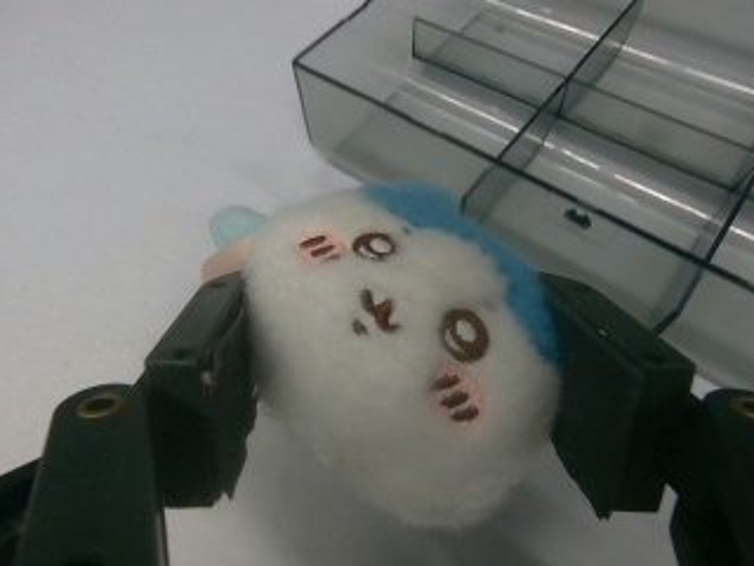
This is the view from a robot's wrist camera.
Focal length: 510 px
### What depth does the camera see the plush toy at? Report lengths in mm. A rough figure will do. Format: JSON
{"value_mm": 68}

### Planning a pinch grasp on the plush toy: how wide is it? Report lengths in mm. A rough figure will do. Format: JSON
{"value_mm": 54}

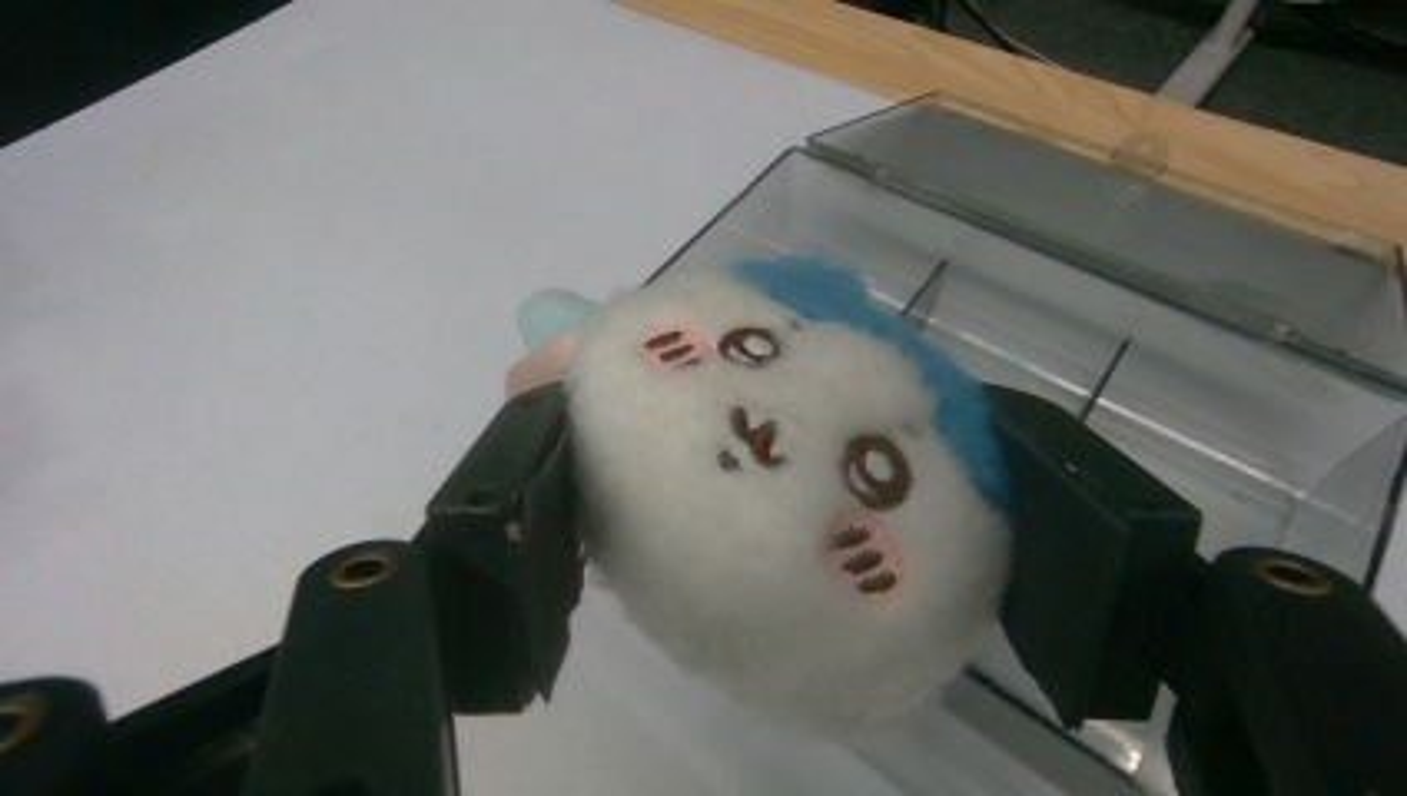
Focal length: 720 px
### What depth does the camera see the plush toy at? Report lengths in mm. A rough figure will do. Format: JSON
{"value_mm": 69}

